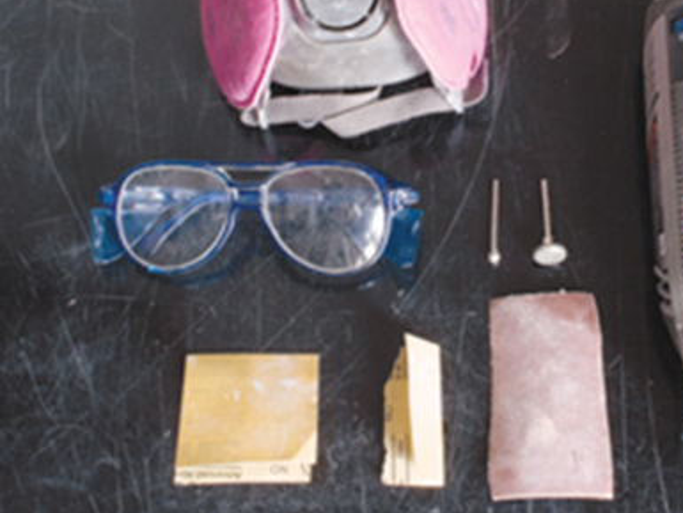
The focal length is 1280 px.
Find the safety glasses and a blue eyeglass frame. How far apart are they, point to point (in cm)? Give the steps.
Safety glasses: at (284, 201), depth ≈ 61.4 cm
Blue eyeglass frame: at (251, 199), depth ≈ 61.5 cm
Gap across the image ≈ 1.6 cm
Depth gap = 61.5 − 61.4 = 0.1 cm
Total distance = √(gap across the image² + depth gap²) = √(1.6² + 0.1²) = 1.6 cm
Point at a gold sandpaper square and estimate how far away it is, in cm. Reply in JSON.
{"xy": [414, 418], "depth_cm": 57.6}
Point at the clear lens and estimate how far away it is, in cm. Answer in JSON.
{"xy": [327, 217], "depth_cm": 61.4}
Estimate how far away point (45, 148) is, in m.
0.64
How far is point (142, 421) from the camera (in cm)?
58.8
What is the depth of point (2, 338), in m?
0.60
